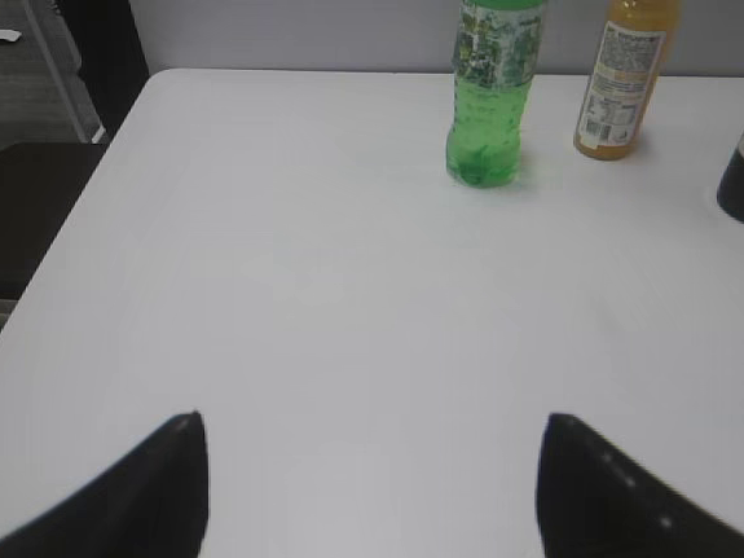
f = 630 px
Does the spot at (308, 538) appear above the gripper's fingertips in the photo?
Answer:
No
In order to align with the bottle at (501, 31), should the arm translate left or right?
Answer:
Right
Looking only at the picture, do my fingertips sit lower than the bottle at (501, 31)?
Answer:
Yes
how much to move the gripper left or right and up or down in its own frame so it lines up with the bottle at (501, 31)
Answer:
Right by 9.6 cm / up by 8.7 cm
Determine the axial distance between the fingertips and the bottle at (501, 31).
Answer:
Around 39.3 cm
